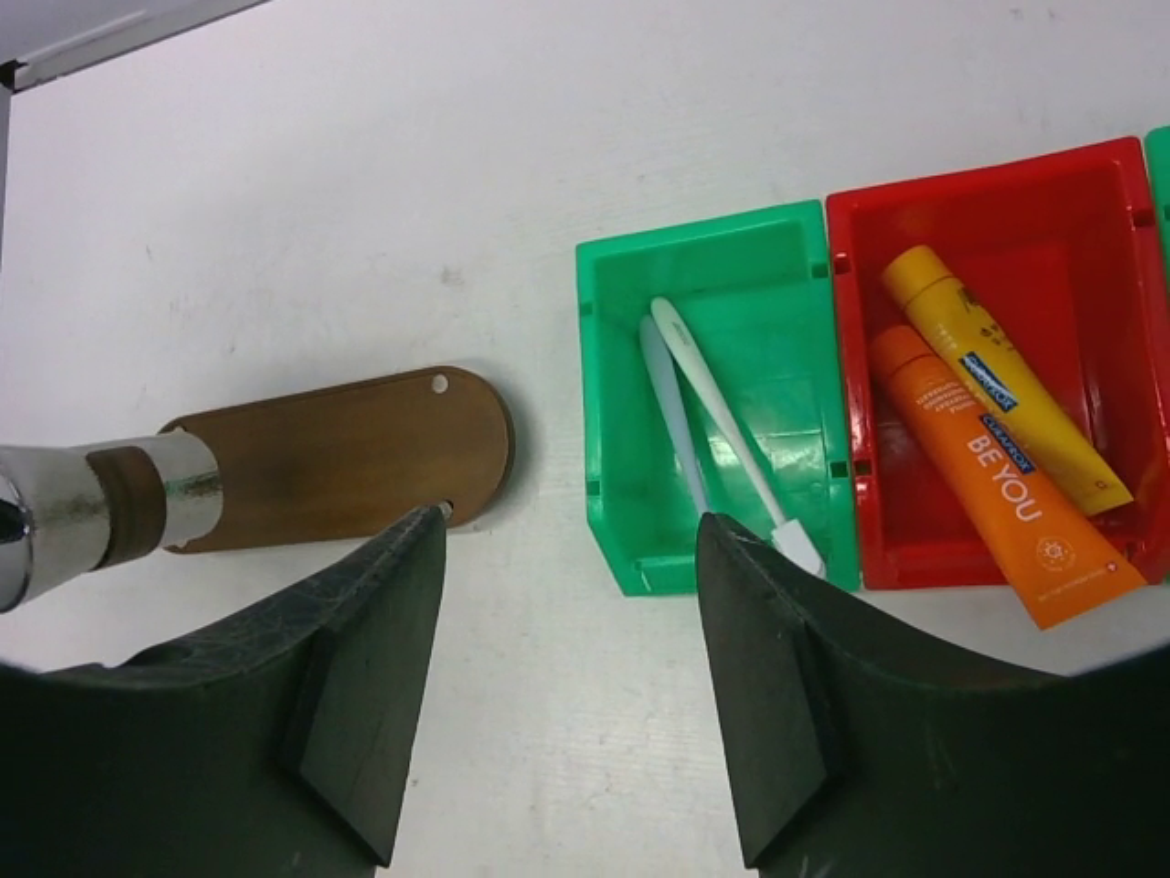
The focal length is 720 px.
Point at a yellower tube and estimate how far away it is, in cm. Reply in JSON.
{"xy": [940, 306], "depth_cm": 34.1}
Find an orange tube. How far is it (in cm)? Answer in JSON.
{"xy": [1063, 567], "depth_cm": 28.9}
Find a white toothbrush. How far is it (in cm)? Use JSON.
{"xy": [691, 364], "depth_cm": 38.9}
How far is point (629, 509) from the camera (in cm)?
36.8
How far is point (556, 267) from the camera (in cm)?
45.4
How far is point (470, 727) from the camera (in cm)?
44.0
